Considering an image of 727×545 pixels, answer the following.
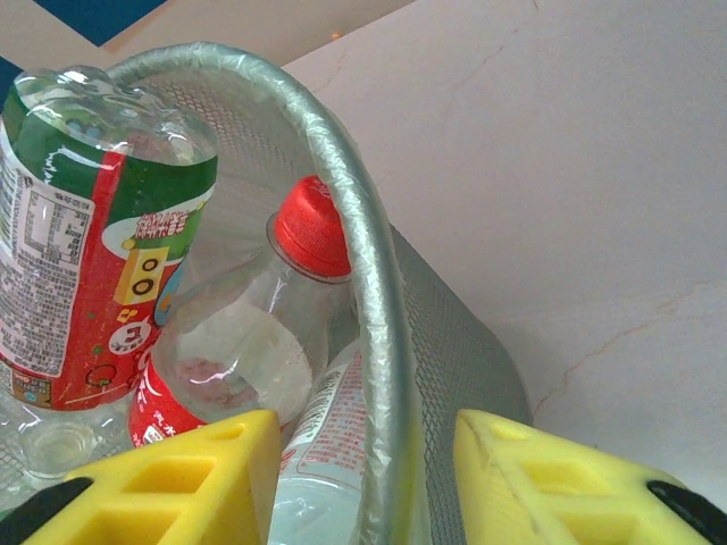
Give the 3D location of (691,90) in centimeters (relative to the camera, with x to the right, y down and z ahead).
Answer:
(24.4, -13.5, 32.7)

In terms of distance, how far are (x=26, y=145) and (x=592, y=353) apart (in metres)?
0.33

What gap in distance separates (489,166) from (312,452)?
0.33m

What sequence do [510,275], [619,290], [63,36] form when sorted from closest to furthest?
1. [619,290]
2. [510,275]
3. [63,36]

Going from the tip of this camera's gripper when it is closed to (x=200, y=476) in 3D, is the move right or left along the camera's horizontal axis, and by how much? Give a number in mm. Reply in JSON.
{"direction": "left", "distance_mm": 27}

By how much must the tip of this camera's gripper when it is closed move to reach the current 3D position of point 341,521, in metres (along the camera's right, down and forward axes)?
(-0.006, 0.027, 0.014)

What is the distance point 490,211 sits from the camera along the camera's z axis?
379 mm

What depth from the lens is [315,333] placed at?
154mm

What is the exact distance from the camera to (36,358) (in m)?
0.16

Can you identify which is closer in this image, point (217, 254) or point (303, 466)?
point (303, 466)

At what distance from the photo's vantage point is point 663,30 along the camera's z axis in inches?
13.74

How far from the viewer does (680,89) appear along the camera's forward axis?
1.083ft

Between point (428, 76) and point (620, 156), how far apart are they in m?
0.21

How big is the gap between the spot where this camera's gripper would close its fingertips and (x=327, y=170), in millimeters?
58

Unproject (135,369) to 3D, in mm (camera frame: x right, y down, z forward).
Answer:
(-92, 40, 181)

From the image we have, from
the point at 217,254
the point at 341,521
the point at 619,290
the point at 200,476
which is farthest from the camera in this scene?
the point at 619,290

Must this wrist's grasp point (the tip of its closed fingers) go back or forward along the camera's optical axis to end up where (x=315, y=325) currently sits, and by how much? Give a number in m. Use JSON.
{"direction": "forward", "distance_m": 0.057}

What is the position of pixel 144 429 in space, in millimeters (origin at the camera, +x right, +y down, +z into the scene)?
(-81, 59, 166)

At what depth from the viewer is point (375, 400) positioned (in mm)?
80

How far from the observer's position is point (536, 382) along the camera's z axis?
0.32 meters

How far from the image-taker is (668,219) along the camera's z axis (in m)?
0.31

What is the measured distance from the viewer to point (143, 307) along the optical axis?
0.525ft

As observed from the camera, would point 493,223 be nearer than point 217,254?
No

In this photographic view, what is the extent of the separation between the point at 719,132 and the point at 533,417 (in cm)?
23.9

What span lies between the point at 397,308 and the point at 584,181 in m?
0.32

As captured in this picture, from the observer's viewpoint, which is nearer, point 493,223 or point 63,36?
point 493,223

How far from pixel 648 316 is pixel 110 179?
0.32m
